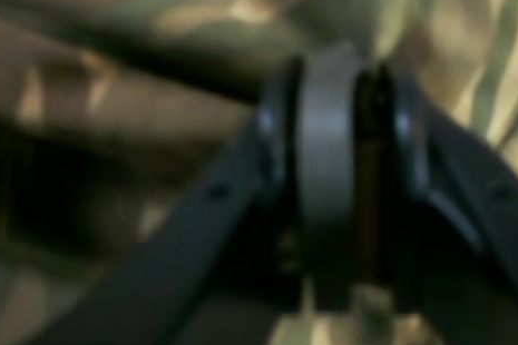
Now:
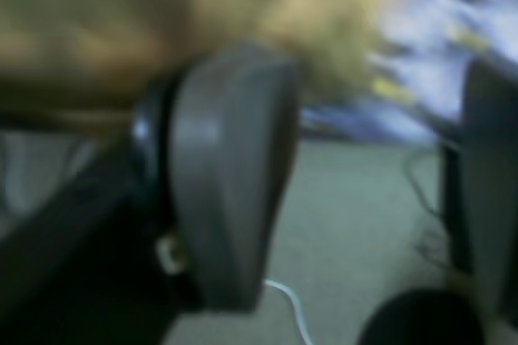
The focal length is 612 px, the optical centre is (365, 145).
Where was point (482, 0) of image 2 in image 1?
out of view
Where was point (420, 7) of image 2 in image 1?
out of view
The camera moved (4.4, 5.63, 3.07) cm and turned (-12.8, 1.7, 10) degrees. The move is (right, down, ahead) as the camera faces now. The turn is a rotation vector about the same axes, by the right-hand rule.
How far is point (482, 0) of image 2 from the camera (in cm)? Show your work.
In image 1: out of view, so can't triangulate
Depth ≈ 18.8 cm
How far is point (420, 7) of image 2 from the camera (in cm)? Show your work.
In image 1: out of view, so can't triangulate
Depth ≈ 18.5 cm
